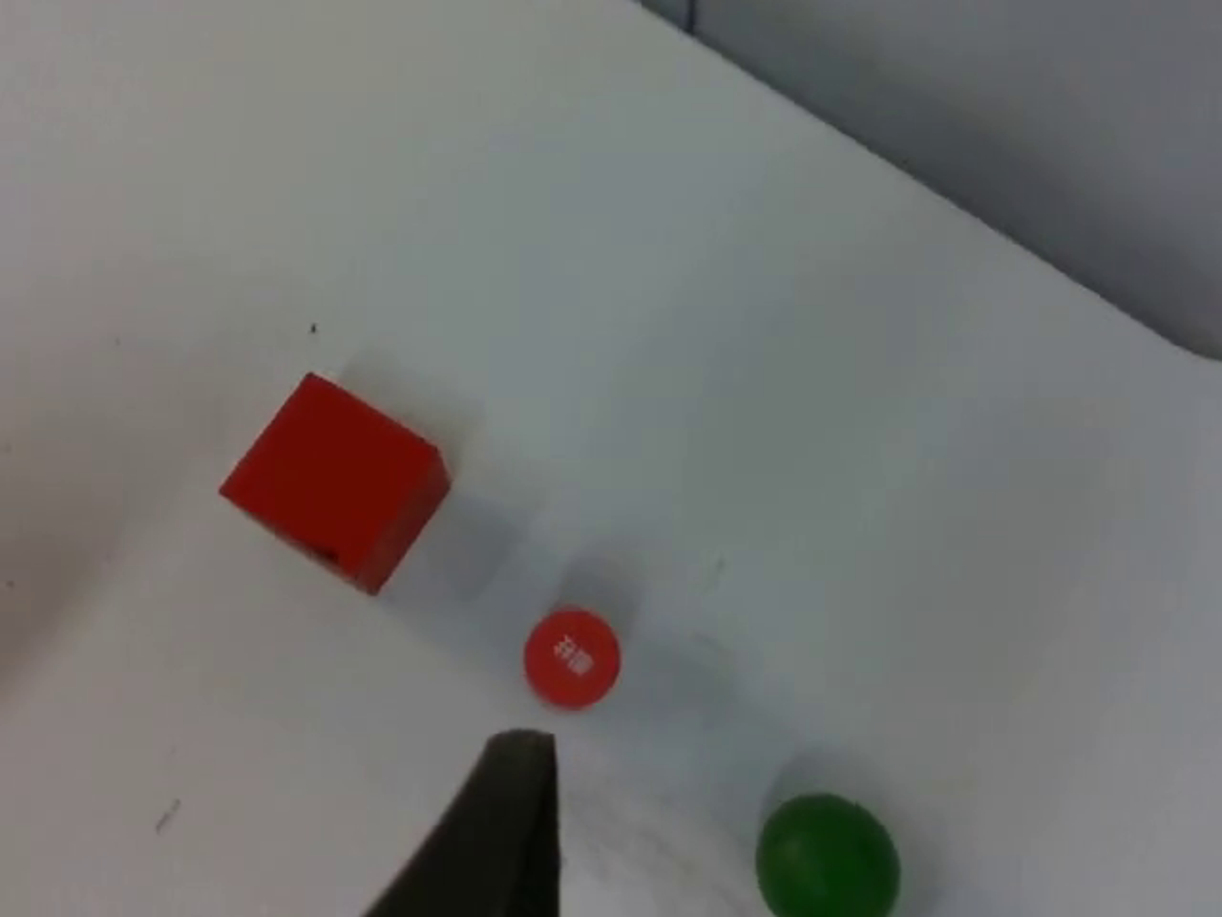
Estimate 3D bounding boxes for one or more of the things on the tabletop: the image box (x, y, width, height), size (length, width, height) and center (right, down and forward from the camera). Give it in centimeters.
red cube: [221, 374, 230, 220], [5.3, 4.9, 5.1], [-8.8, 1.3, 38.8] cm

